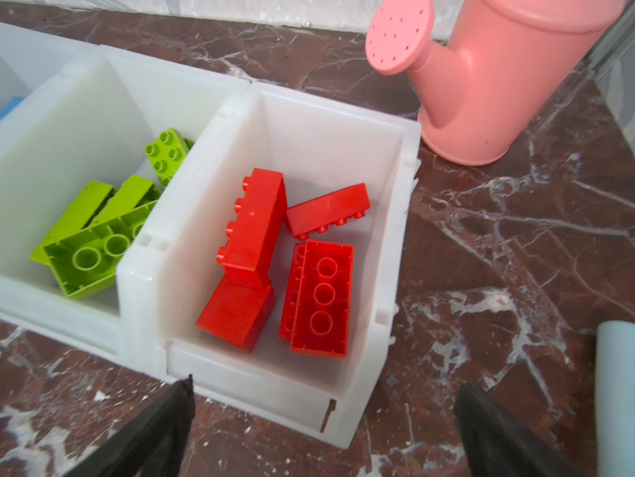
The point at (311,281) sits 167 millimeters from the camera.
The distance from the camera to the point at (181,284) is 147 millimeters.
Looking through the camera, the point at (553,125) is about 291 millimeters away.
The photo places the point at (550,34) at a depth of 165 millimeters.
The distance from the camera to the point at (598,396) comes out to 168 millimeters.
Looking through the camera, the point at (243,227) is about 154 millimeters away.
The straight-line distance between the point at (243,227) and the point at (550,34) is 217 millimeters.
